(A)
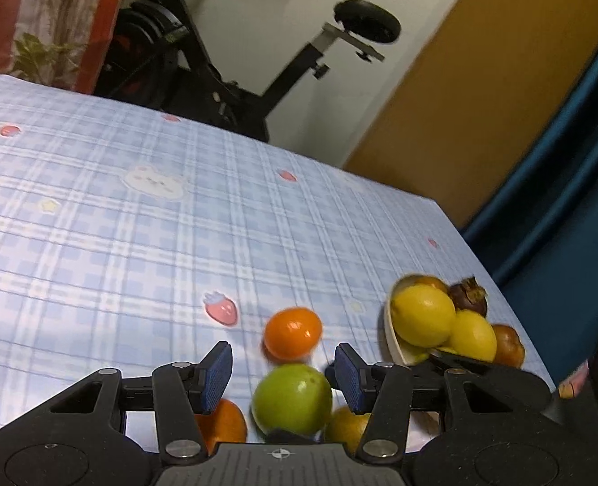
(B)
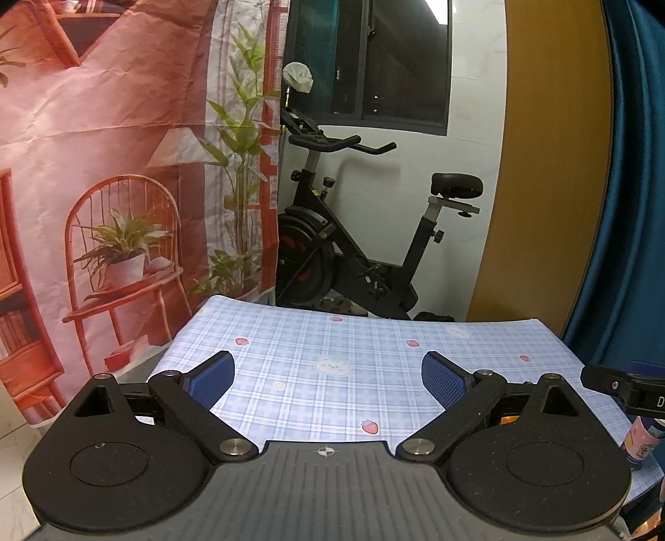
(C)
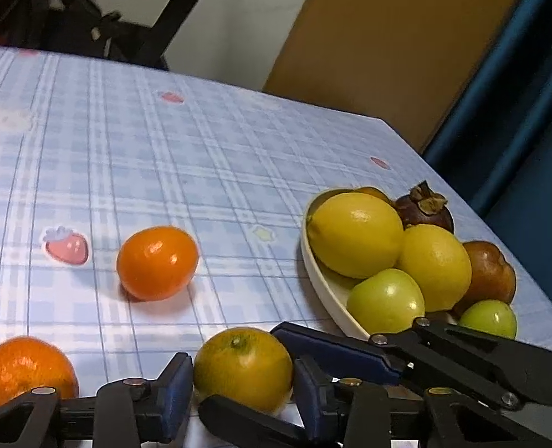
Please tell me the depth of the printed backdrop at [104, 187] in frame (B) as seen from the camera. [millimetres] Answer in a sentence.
The camera is 650mm from the printed backdrop at [104, 187] in frame (B).
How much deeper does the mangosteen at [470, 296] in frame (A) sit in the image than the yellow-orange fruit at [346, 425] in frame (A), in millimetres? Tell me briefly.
Approximately 158mm.
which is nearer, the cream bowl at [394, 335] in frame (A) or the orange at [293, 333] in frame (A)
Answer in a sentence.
The orange is nearer the lens.
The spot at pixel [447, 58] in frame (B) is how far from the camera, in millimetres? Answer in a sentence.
It's 1152mm away.
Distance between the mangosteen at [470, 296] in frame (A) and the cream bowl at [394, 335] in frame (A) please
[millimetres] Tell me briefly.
Approximately 116mm.
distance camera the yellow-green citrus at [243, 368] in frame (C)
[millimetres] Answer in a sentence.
That's 133mm.
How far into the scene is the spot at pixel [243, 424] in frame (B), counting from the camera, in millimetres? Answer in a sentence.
I'd say 396mm.
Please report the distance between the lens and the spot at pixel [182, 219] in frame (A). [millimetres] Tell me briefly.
Roughly 270mm.
